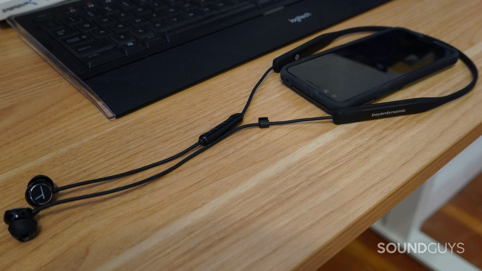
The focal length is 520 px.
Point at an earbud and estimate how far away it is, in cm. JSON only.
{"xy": [20, 223], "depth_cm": 33.0}
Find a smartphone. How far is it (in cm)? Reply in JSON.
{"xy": [366, 68], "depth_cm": 44.8}
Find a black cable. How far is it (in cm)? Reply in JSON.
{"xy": [175, 166], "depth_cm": 37.7}
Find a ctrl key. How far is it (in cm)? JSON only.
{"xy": [101, 58], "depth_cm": 45.5}
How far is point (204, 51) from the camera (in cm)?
48.2
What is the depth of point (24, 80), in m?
0.47
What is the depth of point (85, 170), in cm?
38.0
